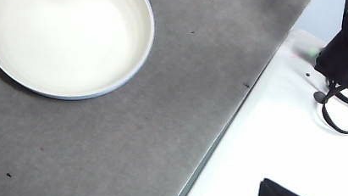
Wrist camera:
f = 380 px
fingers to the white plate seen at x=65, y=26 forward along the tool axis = 40.1 centimetres
